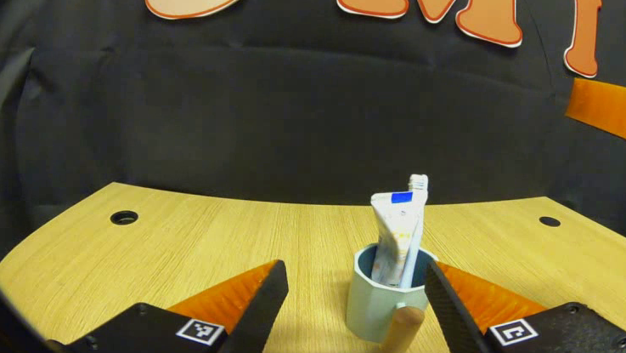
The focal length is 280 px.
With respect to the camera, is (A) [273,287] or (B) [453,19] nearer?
(A) [273,287]

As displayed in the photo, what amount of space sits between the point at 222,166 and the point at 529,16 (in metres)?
0.730

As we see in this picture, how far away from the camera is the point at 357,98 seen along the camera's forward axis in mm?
440

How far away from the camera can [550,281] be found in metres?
0.247

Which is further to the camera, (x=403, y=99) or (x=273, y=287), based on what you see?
(x=403, y=99)

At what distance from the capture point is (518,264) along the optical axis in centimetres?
30.7

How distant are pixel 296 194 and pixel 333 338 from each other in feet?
1.142

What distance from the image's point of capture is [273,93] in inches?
17.36

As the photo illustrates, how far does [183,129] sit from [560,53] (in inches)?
32.24

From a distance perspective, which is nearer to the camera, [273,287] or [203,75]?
[273,287]

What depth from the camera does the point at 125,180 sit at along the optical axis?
54.6cm

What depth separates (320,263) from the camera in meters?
0.360

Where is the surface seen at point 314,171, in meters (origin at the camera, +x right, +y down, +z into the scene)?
(0.003, -0.011, 0.513)

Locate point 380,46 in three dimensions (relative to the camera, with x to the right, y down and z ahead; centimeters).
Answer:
(10.7, -24.4, 39.3)

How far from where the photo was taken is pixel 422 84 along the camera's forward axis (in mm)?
422

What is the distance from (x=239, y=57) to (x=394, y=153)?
34.3 cm

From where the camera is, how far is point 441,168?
1.655ft

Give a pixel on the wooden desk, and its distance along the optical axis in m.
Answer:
(147,259), 0.318 m
